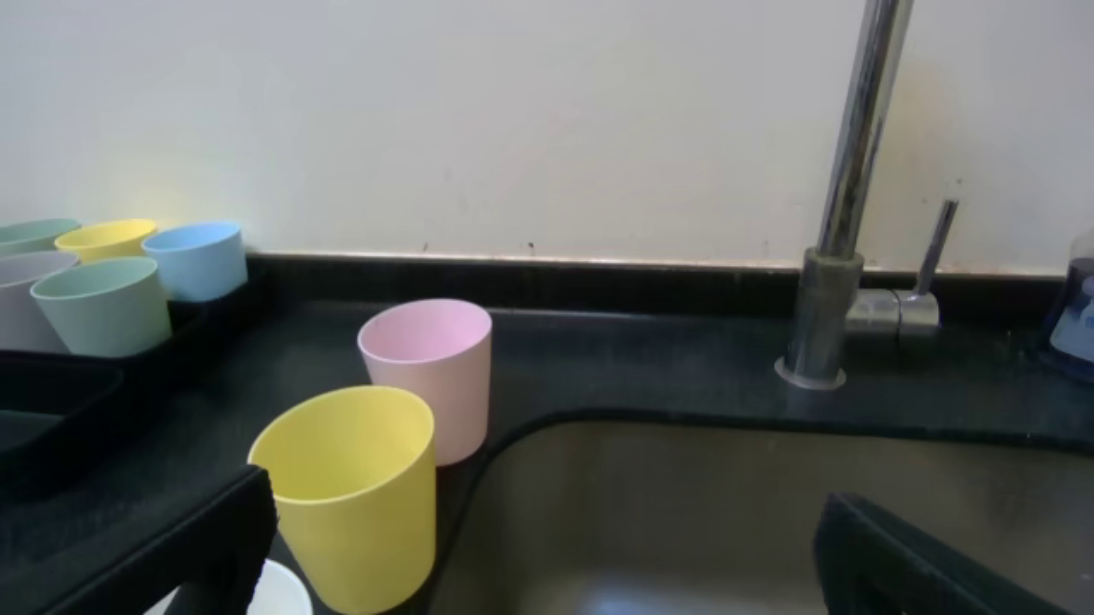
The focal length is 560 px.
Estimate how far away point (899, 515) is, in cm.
39.1
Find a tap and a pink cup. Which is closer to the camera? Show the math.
Tap: at (848, 204), depth ≈ 36.3 cm
Pink cup: at (428, 376), depth ≈ 30.0 cm
Compare the depths: 30.0 < 36.3
Answer: pink cup
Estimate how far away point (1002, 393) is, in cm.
40.2
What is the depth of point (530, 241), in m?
0.51
